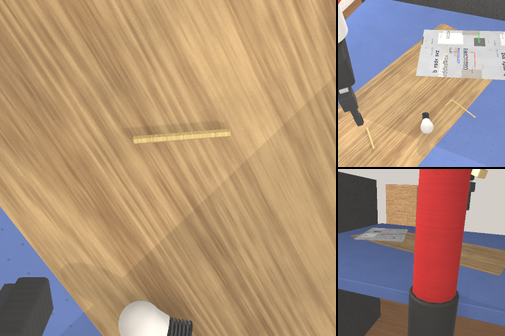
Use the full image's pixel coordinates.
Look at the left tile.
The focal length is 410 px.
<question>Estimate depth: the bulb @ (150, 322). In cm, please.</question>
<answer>27.5</answer>
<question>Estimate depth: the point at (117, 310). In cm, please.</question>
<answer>30.3</answer>
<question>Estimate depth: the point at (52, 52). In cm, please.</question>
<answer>23.9</answer>
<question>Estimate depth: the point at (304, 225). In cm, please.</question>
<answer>27.3</answer>
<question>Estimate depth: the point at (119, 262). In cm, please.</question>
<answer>28.8</answer>
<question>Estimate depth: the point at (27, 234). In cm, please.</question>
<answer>28.2</answer>
